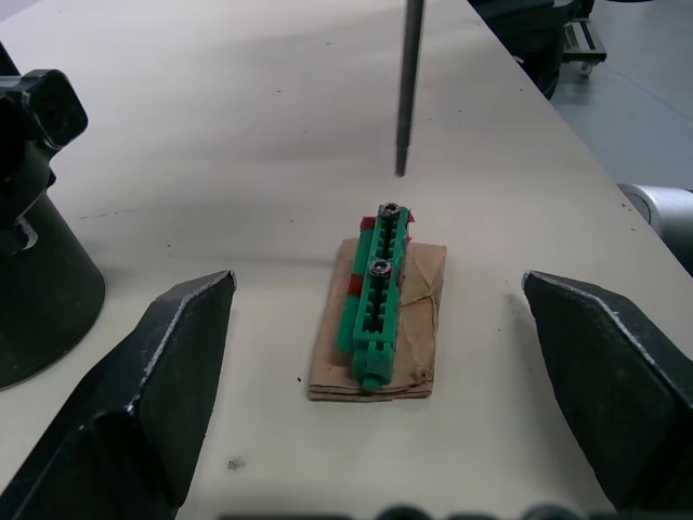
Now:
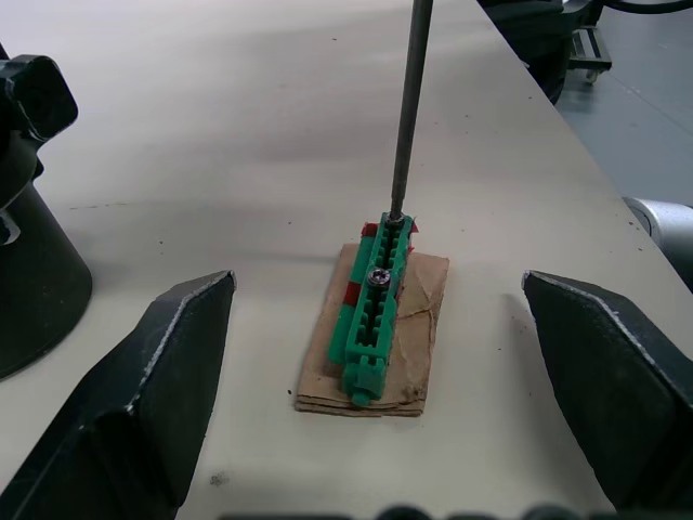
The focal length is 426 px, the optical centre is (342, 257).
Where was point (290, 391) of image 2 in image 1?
[300, 379]
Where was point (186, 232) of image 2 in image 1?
[193, 234]
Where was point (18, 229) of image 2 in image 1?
[36, 234]
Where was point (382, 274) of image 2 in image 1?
[383, 264]
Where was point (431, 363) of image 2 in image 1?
[435, 348]
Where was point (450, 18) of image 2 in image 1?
[442, 17]
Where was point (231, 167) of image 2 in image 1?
[233, 170]
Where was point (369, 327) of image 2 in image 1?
[375, 315]
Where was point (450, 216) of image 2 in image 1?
[448, 208]
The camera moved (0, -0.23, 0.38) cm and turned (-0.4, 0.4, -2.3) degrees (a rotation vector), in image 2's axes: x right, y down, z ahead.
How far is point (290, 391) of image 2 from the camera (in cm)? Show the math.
Same point in image 1: (300, 379)
Lens distortion: small
With the camera's turn undone = (300, 379) rotated by (0.4, -0.4, 2.3) degrees = (292, 374)
Disparity in y = 374 - 391 = -17 px
Pixels from centre = 374 - 257 = 117 px
Depth = (focal length × move down - pixels from centre × move ahead) / disparity = (426 × (-0.23) - 117 × 0.38) / (-17) = (-97.98 - 44.46) / (-17) = -142.44 / (-17) = 8.4 cm
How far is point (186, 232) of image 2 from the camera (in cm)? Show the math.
Same point in image 1: (193, 234)
Lens distortion: small
With the camera's turn undone = (193, 234) rotated by (0.4, -0.4, 2.3) degrees = (191, 225)
Disparity in y = 225 - 232 = -7 px, too small to triangulate
Depth by eye ≈ 12.4 cm
